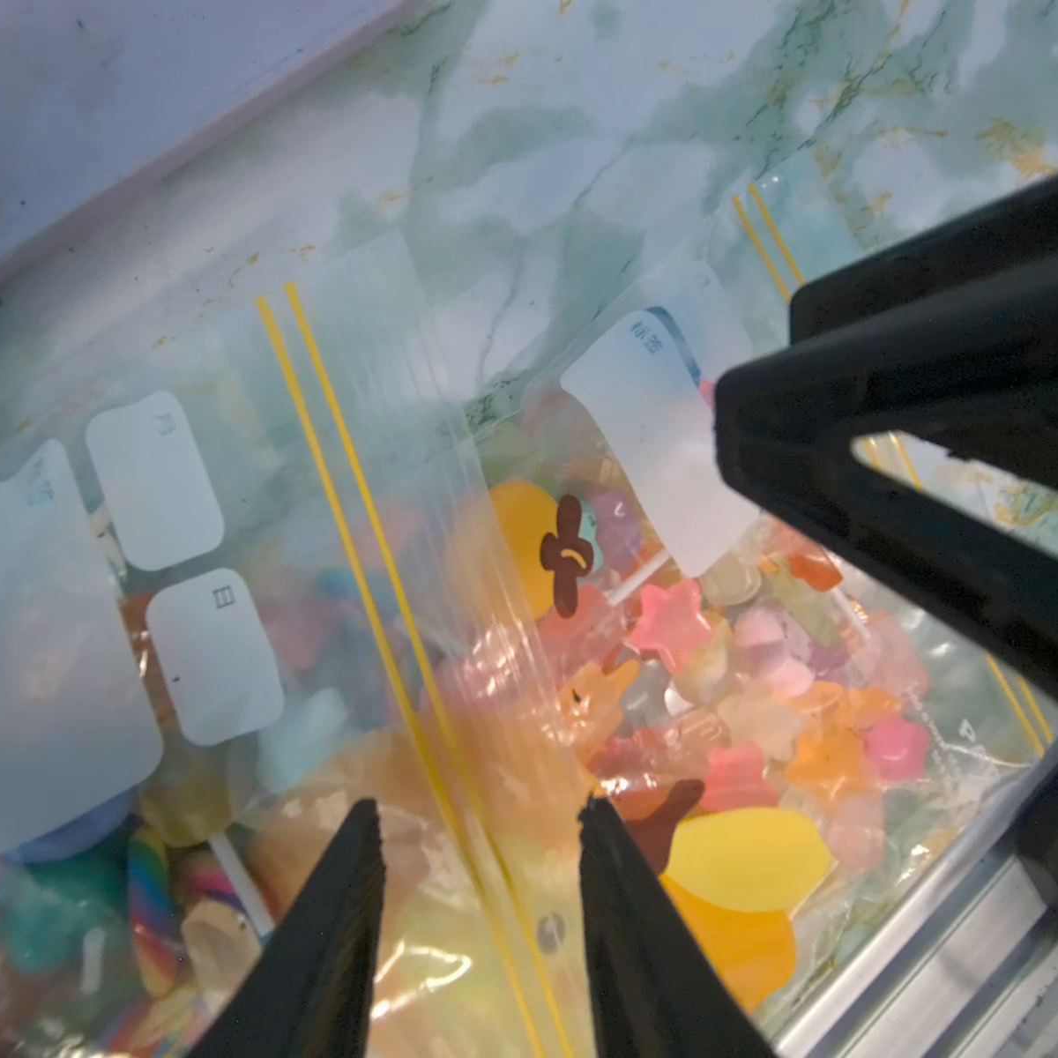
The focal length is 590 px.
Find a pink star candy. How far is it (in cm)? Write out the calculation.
Location: (674, 629)
Edges: (652, 651), (696, 582)
Size in the image = sqrt((696 - 652)**2 + (651 - 582)**2) = 82 px
True size ~ 1.9 cm
Distance from the camera = focal length * true size / size in the image = 590 * 1.9 / 82 = 13.7 cm
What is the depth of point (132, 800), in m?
0.10
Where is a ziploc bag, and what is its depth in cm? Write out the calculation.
Location: (792, 729)
Edges: (630, 290), (881, 912)
Size in the image = sqrt((881 - 630)**2 + (912 - 290)**2) = 671 px
True size ~ 18.5 cm
Distance from the camera = focal length * true size / size in the image = 590 * 18.5 / 671 = 16.3 cm
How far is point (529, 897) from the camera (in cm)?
11.7
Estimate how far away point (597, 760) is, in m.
0.13
